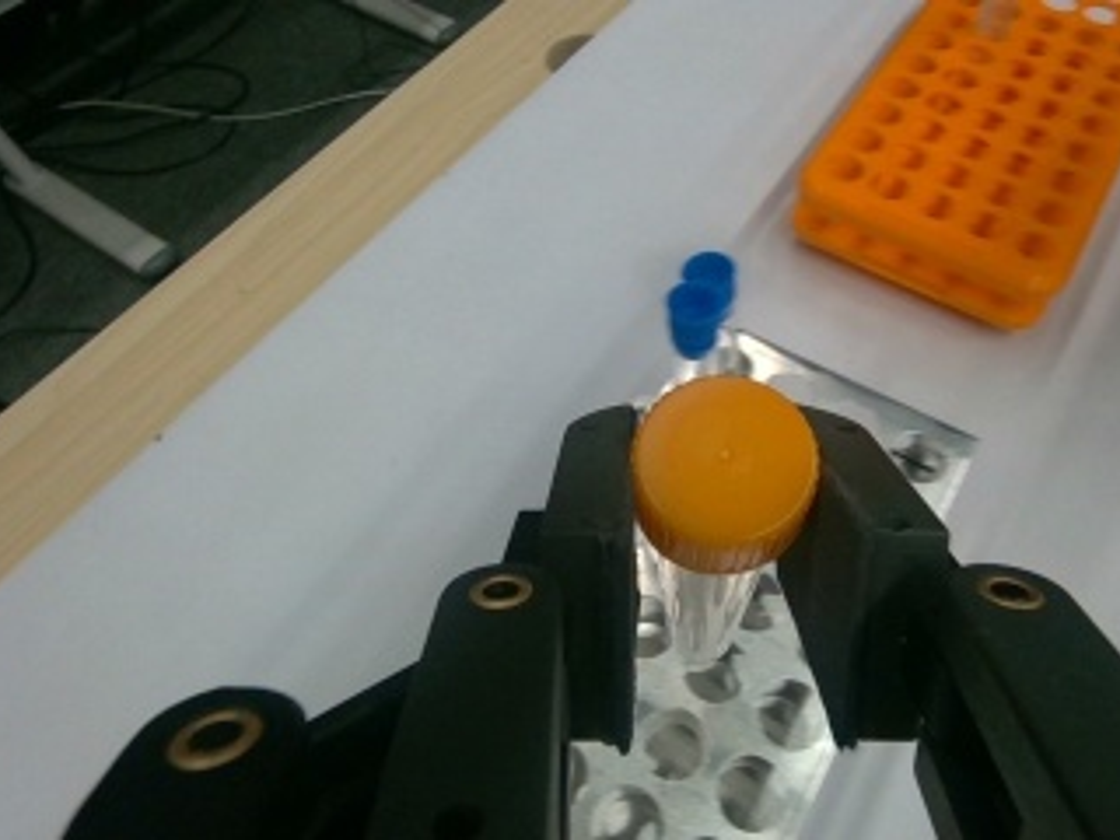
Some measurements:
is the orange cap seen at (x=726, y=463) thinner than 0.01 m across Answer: nope
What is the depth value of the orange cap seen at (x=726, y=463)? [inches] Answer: ~3.6 in
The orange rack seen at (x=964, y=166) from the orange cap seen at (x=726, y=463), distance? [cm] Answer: ~31.7 cm
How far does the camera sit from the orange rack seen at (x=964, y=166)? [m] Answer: ~0.349 m
